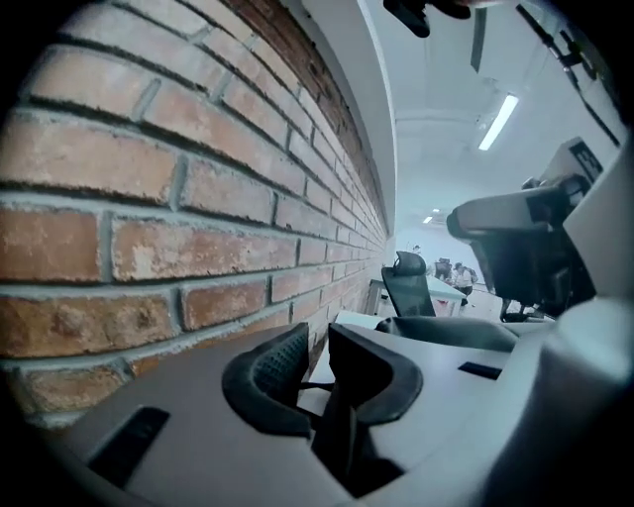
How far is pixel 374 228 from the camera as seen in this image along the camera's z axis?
1.083m

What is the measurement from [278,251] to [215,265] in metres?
0.095

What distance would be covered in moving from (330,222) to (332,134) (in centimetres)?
22.4

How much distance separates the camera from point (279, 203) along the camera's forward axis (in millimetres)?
202

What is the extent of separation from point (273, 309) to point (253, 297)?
0.051 m

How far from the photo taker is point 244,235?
0.520ft

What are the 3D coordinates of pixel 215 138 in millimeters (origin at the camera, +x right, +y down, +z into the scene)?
(-99, -110, 105)

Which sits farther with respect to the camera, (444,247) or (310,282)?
(444,247)

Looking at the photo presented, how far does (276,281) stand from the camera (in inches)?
8.57

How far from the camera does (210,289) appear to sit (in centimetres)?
12.8

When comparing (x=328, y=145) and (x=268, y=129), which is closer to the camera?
(x=268, y=129)

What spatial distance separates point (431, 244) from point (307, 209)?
4541 mm

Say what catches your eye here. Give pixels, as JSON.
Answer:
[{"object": "strap", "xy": [314, 384]}]

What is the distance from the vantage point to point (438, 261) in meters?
3.373

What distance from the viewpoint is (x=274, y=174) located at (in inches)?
7.24

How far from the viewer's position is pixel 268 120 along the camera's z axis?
0.501 feet

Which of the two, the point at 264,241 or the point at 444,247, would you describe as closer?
the point at 264,241

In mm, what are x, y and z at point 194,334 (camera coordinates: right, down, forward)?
(-122, 80, 111)
